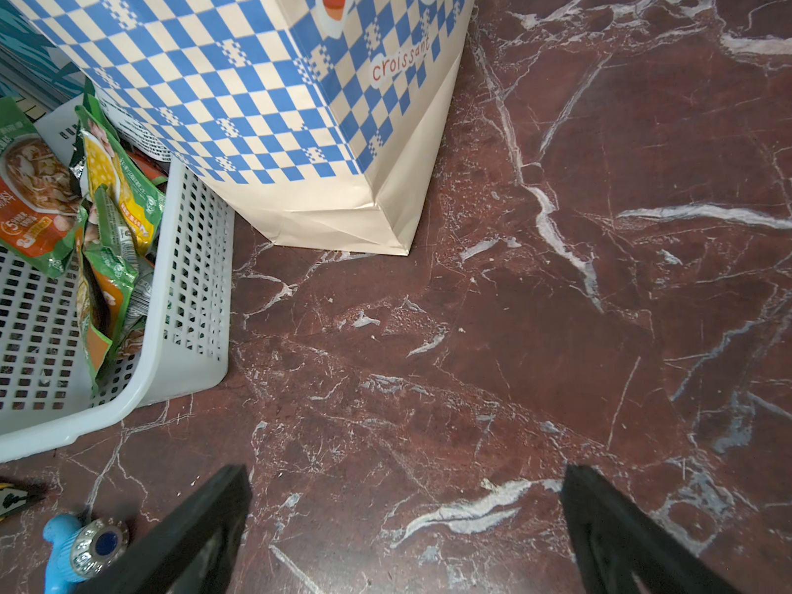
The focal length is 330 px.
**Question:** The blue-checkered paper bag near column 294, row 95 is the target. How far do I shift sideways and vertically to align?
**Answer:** I'd say 5.7 cm to the left and 9.5 cm up.

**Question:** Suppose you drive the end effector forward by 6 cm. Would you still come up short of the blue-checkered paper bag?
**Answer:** yes

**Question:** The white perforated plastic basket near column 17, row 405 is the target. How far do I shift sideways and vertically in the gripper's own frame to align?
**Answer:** To center the white perforated plastic basket near column 17, row 405 on the tool axis, the gripper moves 37.9 cm to the left and 14.9 cm down.

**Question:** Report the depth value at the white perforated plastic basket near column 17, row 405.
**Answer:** About 32.5 cm from the camera.

